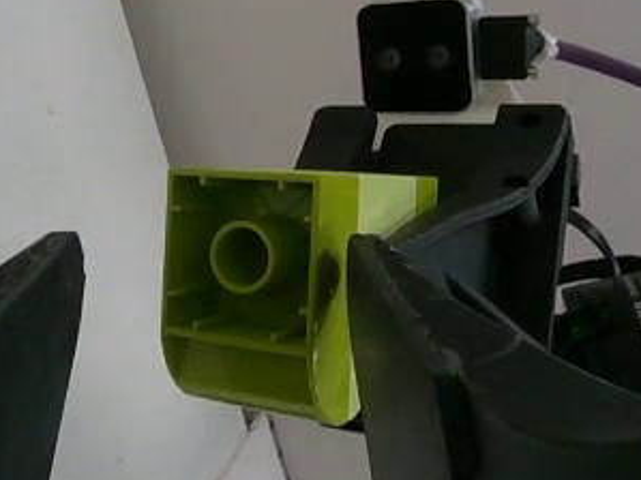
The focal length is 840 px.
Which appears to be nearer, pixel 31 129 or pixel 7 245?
pixel 7 245

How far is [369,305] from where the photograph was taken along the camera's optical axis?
0.130 m

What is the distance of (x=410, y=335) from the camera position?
0.099 m

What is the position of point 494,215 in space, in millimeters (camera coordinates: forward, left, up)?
(234, -47, 7)

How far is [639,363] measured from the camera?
0.955ft

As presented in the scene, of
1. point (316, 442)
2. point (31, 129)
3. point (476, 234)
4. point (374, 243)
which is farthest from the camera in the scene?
point (316, 442)

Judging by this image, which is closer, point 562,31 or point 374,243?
point 374,243

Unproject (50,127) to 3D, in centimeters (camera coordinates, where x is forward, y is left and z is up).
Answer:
(53.1, 17.6, 7.3)

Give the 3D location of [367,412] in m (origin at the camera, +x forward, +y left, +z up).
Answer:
(0.134, -0.007, -0.026)

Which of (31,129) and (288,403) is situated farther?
(31,129)

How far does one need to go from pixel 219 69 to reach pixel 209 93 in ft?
0.077

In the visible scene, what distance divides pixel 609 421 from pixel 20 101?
487 millimetres

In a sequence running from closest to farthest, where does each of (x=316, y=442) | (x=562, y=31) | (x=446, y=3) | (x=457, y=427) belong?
(x=457, y=427) < (x=446, y=3) < (x=562, y=31) < (x=316, y=442)

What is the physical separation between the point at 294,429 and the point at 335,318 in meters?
0.664

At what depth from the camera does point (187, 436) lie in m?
0.623

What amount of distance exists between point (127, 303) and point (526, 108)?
1.258 ft

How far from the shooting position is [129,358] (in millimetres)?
564

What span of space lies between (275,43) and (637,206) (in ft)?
1.091

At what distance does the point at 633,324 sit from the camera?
29.3 centimetres

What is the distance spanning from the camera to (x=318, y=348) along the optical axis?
15.3 centimetres

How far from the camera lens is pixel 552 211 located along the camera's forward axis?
247 mm

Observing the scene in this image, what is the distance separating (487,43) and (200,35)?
1.569 feet

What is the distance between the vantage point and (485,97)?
30.6cm
